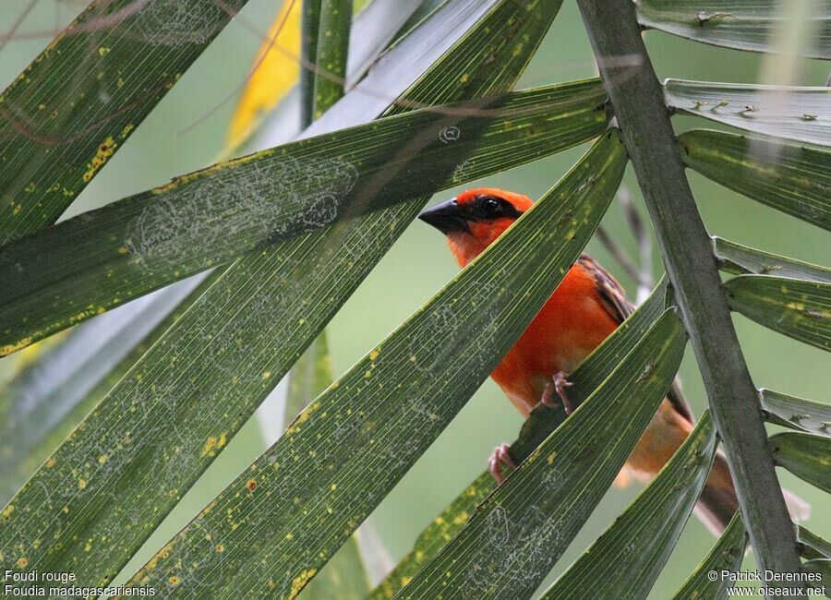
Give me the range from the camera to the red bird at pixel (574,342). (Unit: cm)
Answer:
Its depth is about 37.5 cm.
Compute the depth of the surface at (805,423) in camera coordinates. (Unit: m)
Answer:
Depth: 0.262 m.
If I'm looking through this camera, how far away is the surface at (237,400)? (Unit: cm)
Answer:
Approximately 24.6 cm.
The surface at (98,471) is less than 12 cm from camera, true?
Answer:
No.
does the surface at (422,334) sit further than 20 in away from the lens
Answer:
No.
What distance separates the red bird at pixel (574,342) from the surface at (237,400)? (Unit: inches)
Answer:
Around 5.9 in.
